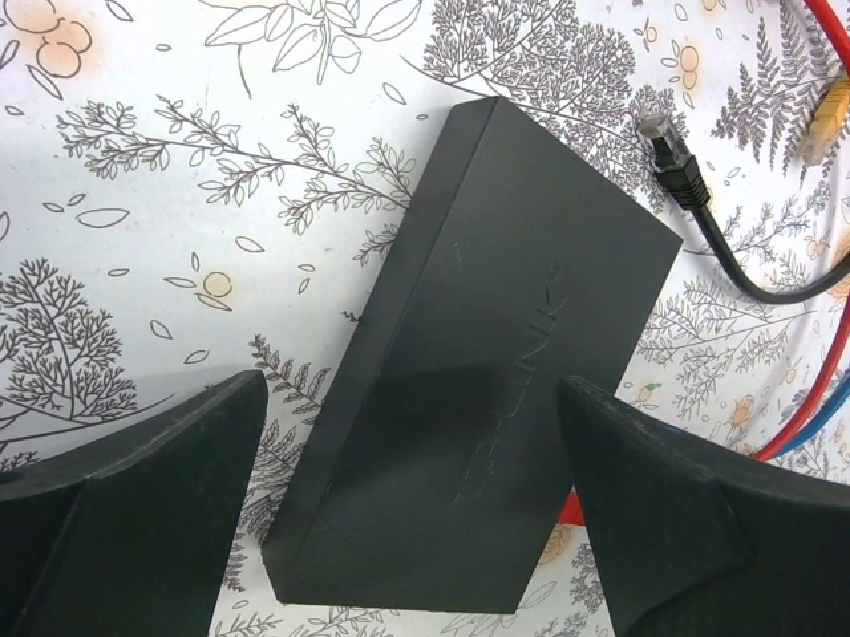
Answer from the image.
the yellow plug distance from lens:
254 millimeters
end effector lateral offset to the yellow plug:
203 millimeters right
